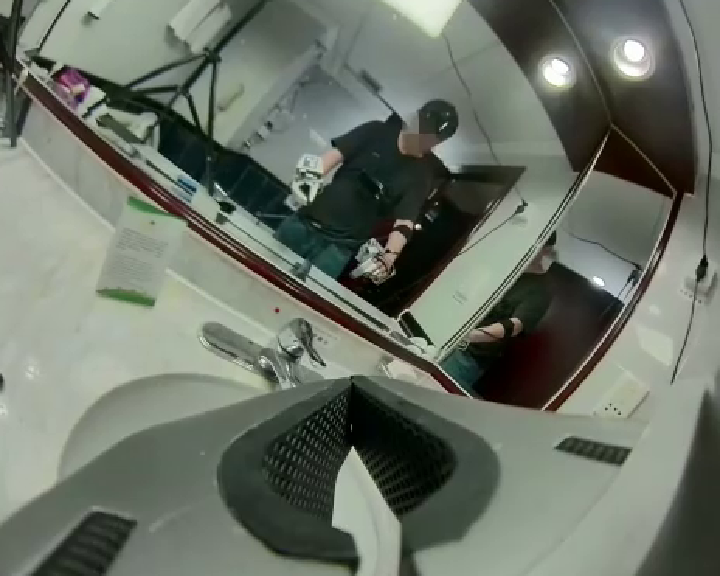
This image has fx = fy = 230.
> Distance of the spot at [331, 328] from camera < 22 cm? Format: JSON
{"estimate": false}
> What distance separates the spot at [331, 328] from the spot at [365, 87], in centimeters? Roughly is fine. Format: JSON
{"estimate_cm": 215}
> If I'm looking through this camera, how far away is the spot at [410, 308], in centimeters? Roughly is fine. Format: JSON
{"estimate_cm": 132}
> what is distance of the spot at [208, 166] to the camera
Answer in centimeters. Roughly is fine. Format: JSON
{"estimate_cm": 56}
> For this image, determine the depth of the spot at [368, 343]. Answer in centimeters. Roughly is fine. Format: JSON
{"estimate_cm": 56}
> i need the depth for the spot at [345, 435]
Answer in centimeters. Roughly is fine. Format: JSON
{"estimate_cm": 10}
> How much farther off is the spot at [365, 87] than the spot at [231, 278], in centimeters? Roughly is fine. Format: JSON
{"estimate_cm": 121}
